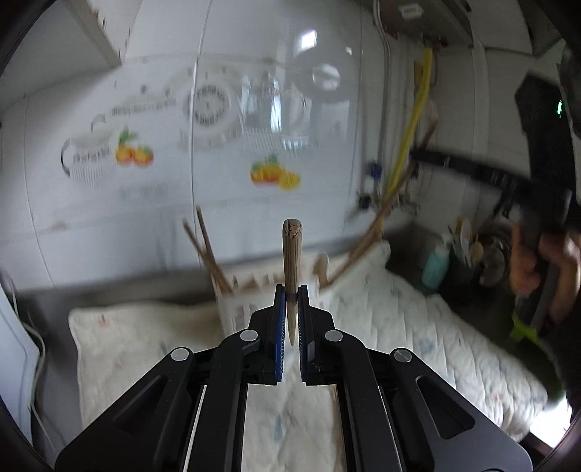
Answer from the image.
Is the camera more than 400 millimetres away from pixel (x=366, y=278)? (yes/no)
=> yes
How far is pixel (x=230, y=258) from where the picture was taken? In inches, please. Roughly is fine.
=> approx. 16 inches
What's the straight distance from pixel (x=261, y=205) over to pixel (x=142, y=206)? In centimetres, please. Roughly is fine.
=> approx. 21 centimetres
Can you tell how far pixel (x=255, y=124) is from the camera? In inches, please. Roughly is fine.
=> approx. 13 inches
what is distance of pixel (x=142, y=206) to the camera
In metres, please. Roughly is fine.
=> approx. 0.29 metres
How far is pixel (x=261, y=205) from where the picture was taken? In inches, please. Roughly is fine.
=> approx. 16 inches
